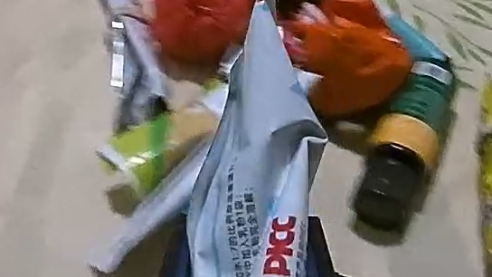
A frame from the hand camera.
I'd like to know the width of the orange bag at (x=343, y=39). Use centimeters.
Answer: 3.2
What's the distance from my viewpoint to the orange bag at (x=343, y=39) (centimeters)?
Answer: 18.5
